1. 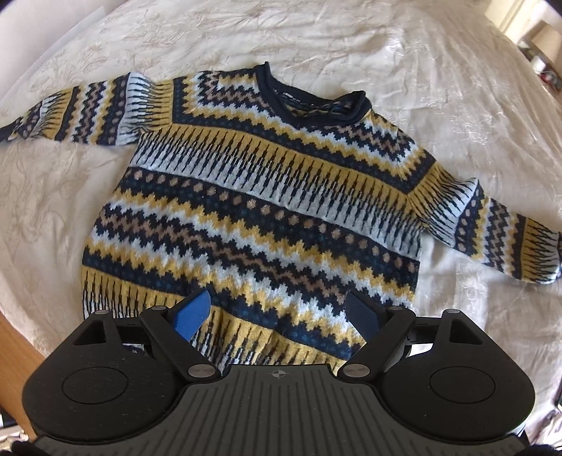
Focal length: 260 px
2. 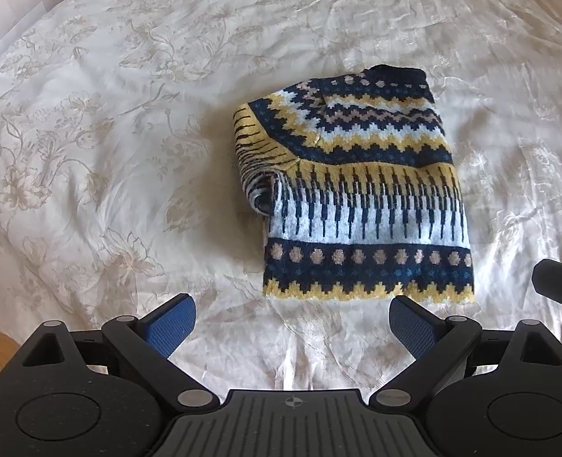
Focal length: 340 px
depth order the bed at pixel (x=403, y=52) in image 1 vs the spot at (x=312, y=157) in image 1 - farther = bed at pixel (x=403, y=52) in image 1
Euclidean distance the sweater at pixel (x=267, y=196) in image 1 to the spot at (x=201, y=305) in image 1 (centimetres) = 19.0
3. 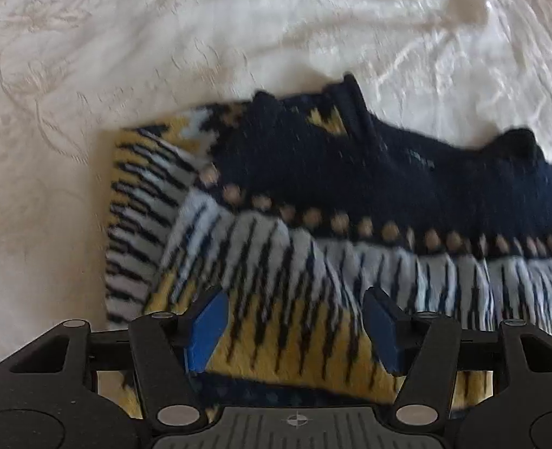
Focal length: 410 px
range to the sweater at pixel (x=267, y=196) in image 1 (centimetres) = 29.7
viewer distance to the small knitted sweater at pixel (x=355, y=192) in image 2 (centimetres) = 27.2
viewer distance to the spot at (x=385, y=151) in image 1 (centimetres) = 33.6
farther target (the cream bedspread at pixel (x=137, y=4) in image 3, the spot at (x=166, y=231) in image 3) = cream bedspread at pixel (x=137, y=4) in image 3
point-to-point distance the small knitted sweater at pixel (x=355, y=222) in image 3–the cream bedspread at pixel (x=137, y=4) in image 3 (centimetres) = 24.9
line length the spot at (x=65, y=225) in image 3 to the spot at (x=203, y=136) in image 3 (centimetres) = 9.8
